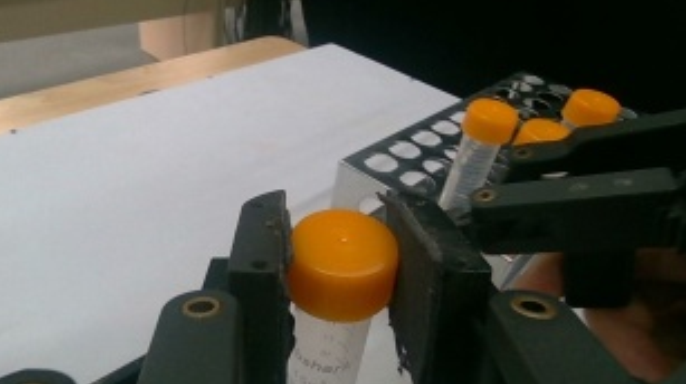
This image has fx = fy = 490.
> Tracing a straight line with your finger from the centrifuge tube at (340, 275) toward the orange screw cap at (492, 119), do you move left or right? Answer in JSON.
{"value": "right"}
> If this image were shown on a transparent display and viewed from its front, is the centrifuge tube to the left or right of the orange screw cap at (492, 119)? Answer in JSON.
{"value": "left"}
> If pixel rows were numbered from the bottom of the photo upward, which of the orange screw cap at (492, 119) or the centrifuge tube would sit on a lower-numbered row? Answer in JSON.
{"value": "the centrifuge tube"}
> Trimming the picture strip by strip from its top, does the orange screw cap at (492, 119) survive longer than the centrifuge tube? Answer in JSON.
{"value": "no"}
